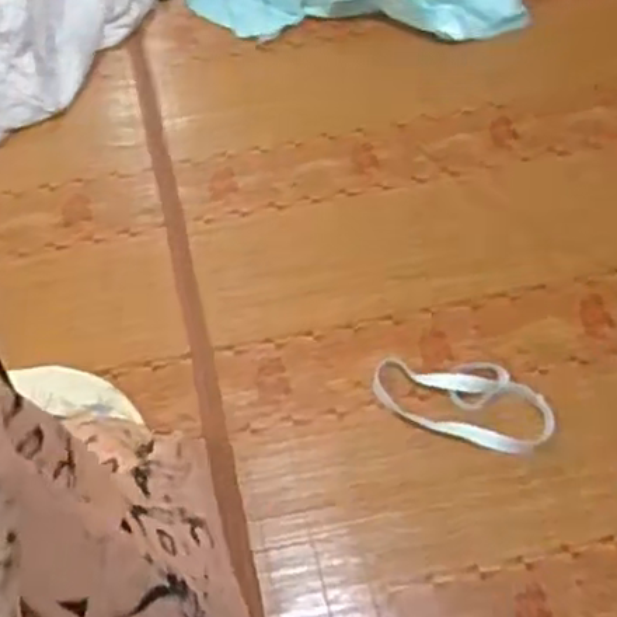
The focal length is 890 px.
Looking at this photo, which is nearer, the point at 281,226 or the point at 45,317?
the point at 45,317

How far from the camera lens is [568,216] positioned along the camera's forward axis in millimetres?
1211

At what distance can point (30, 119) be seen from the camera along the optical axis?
1.223 meters

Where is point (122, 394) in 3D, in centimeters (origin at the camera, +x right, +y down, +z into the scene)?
(-21.6, 9.8, 103.7)

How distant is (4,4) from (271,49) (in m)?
0.400

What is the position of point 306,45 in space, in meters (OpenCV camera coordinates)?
(-0.003, -0.396, 1.314)

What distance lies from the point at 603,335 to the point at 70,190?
0.698 meters

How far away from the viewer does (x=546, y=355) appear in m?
1.122

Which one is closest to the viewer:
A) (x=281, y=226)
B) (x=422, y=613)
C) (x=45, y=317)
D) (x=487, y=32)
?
(x=422, y=613)

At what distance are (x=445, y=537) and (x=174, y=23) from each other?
83.5 centimetres

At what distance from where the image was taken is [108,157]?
121.3 centimetres

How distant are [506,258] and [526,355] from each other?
0.136 meters

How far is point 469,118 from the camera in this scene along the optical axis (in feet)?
4.029

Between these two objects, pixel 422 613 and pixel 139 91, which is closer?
pixel 422 613

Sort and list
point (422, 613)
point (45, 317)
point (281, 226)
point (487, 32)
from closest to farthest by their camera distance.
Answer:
point (422, 613), point (45, 317), point (281, 226), point (487, 32)

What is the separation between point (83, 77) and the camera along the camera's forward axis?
4.220 feet

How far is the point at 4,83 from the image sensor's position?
3.954 feet

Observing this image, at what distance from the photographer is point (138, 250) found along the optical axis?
1.133 meters

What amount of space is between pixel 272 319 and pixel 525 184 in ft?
1.305

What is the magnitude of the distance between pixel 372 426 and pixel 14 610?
0.543m

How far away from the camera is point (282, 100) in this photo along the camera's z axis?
50.17 inches

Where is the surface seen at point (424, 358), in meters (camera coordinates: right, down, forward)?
(0.135, 0.056, 1.098)

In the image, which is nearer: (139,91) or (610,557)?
(610,557)
